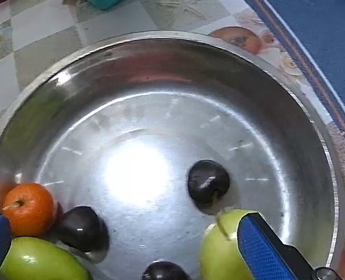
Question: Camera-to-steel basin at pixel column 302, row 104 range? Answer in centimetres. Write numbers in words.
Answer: Seventeen centimetres

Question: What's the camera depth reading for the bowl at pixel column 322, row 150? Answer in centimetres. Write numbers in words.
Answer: Sixteen centimetres

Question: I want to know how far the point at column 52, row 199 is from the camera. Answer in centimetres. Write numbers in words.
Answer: Seventeen centimetres

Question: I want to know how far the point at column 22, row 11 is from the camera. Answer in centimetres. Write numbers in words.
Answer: Twenty-seven centimetres

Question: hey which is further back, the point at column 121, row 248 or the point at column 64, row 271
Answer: The point at column 121, row 248

